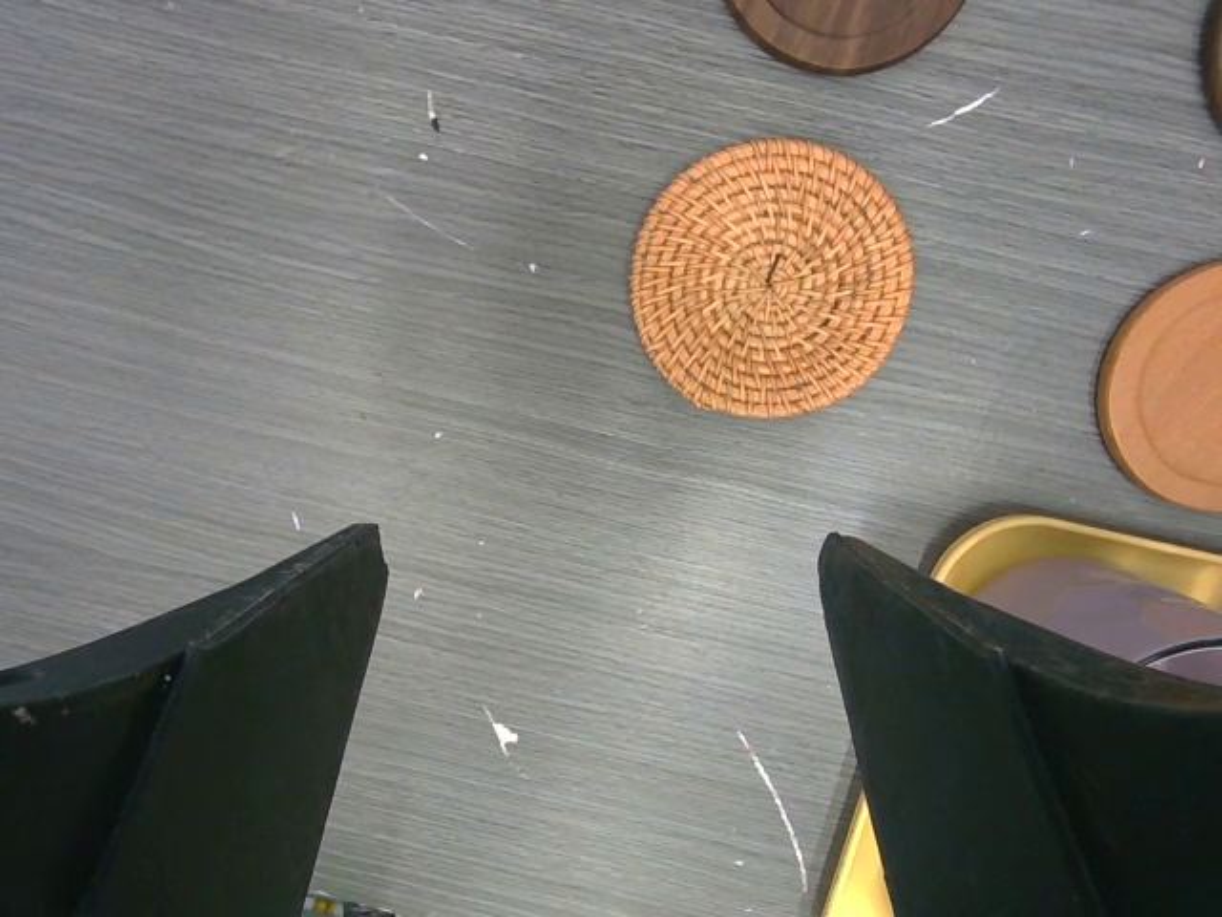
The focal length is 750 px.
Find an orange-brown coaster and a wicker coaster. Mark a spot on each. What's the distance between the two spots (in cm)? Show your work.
Orange-brown coaster: pixel (1159, 381), depth: about 26.2 cm
Wicker coaster: pixel (774, 253), depth: about 26.3 cm
Offset in the image plane: about 14.4 cm
Depth offset = 26.3 - 26.2 = 0.1 cm
Distance = sqrt(offset in the image plane^2 + depth offset^2) = sqrt(14.4^2 + 0.1^2) = 14.4 cm
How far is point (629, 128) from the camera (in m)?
0.263
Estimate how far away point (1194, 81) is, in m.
0.250
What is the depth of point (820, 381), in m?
0.268
